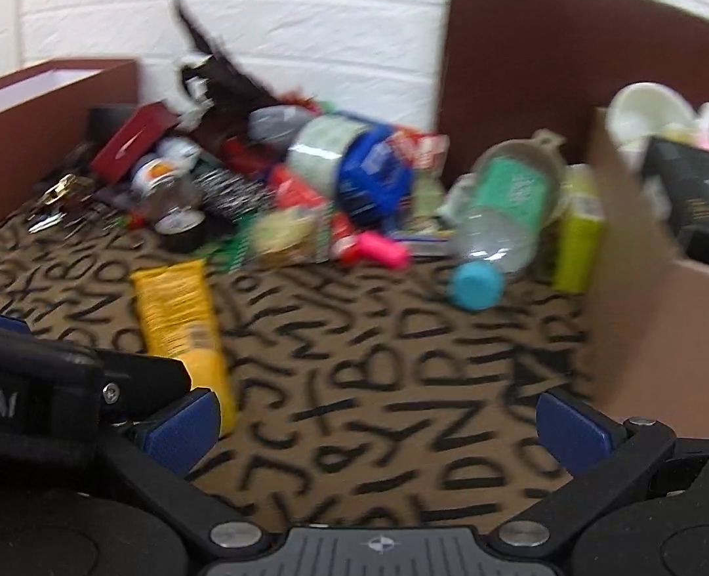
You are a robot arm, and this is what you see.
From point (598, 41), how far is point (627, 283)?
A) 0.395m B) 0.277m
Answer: B
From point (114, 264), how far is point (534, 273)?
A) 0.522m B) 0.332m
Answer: B
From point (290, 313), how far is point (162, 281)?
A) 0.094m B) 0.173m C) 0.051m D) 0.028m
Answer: A
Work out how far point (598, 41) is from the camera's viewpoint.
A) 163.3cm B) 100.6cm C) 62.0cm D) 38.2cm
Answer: D
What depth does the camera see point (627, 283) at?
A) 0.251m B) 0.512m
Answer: A
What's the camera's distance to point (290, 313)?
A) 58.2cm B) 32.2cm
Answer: B
